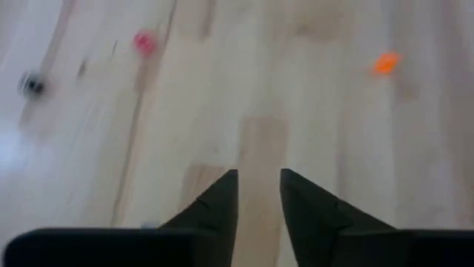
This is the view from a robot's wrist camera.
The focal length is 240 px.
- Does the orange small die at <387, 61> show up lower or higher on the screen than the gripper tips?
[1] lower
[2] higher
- [2]
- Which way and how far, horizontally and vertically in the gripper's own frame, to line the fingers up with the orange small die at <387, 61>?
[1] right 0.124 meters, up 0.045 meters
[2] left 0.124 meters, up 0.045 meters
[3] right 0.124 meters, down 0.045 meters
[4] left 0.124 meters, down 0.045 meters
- [1]
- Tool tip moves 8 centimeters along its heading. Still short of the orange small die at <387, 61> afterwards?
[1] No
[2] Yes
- [2]
